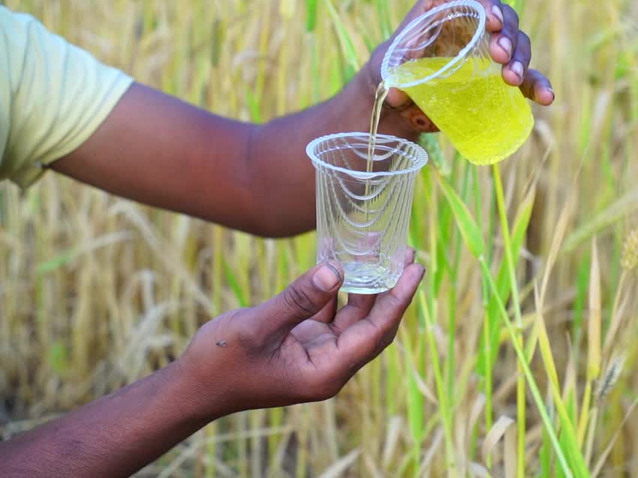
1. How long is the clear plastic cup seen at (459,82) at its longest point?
10.2 centimeters
